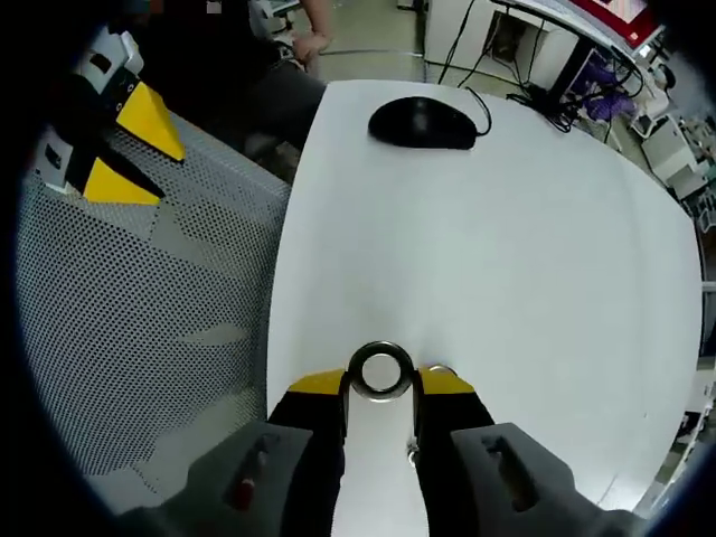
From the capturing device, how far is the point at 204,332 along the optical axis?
6.20 inches

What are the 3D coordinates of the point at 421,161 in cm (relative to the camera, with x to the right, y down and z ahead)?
(4.9, -10.5, 21.1)

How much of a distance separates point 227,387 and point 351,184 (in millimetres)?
232

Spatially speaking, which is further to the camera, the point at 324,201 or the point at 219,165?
the point at 324,201

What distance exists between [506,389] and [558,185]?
229 mm

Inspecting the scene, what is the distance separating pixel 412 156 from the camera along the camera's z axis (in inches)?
8.39

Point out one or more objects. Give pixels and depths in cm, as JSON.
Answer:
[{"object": "washer", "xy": [380, 371], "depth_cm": 17.8}]

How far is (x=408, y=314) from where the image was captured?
7.32 inches

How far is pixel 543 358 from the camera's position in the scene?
0.550 feet

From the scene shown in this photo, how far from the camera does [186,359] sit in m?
0.140

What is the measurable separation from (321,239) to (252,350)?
131 mm

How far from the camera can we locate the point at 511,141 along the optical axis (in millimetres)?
211

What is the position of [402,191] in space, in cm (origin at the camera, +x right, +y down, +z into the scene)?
(2.9, -7.0, 20.6)

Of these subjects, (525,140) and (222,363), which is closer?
(222,363)

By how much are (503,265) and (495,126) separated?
171 millimetres

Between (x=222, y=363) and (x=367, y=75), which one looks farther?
(x=367, y=75)

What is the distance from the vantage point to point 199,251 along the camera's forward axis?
0.492 feet

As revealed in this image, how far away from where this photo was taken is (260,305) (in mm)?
217
